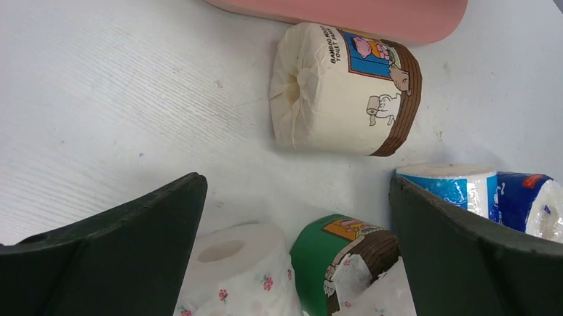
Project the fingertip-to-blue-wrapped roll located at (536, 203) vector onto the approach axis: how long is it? 0.097 meters.
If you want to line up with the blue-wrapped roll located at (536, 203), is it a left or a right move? Right.
